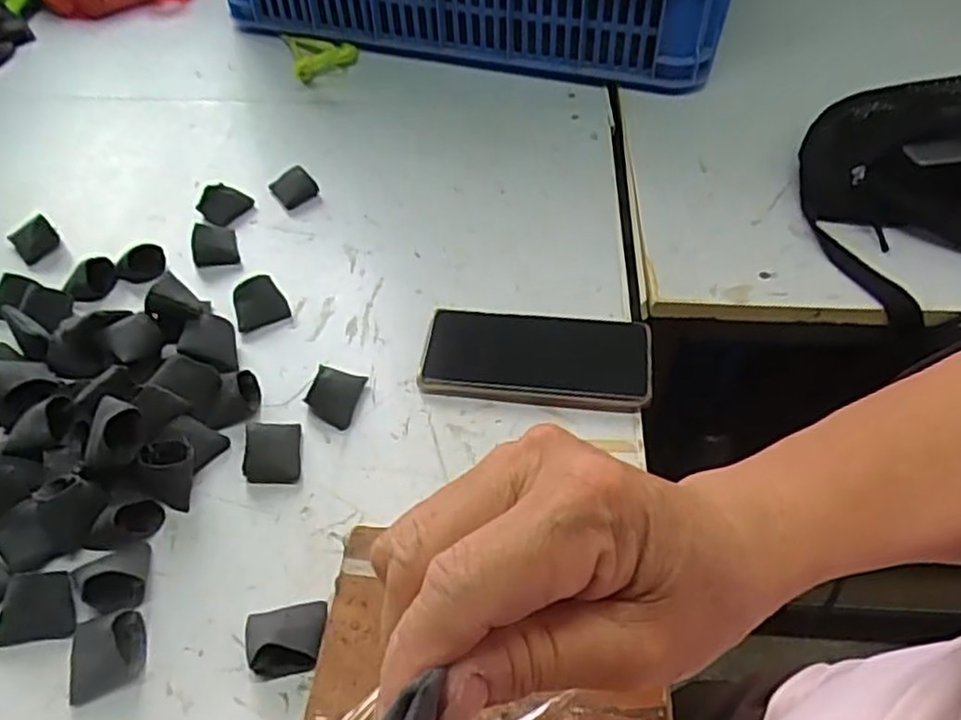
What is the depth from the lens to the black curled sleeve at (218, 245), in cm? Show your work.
Edge pixels: (190, 245), (237, 245)
True size across the view ≈ 3.9 cm
Size in the image = 237 - 190 = 47 px
Focal length ≈ 730 px
Distance from the camera = focal length · true size / size in the image = 730 · 3.9 / 47 = 60.6 cm
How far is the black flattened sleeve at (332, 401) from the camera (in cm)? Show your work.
Edge pixels: (348, 372), (328, 424)
True size across the view ≈ 3.8 cm
Size in the image = √((348 - 328)² + (424 - 372)²) = 56 px
Distance from the camera = focal length · true size / size in the image = 730 · 3.8 / 56 = 49.5 cm
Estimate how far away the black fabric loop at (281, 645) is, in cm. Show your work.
Edge pixels: (245, 630), (324, 630)
True size across the view ≈ 4.2 cm
Size in the image = 324 - 245 = 79 px
Distance from the camera = focal length · true size / size in the image = 730 · 4.2 / 79 = 38.8 cm
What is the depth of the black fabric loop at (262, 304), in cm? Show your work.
Edge pixels: (237, 323), (289, 304)
True size across the view ≈ 4.2 cm
Size in the image = √((289 - 237)² + (323 - 304)²) = 55 px
Distance from the camera = focal length · true size / size in the image = 730 · 4.2 / 55 = 55.7 cm
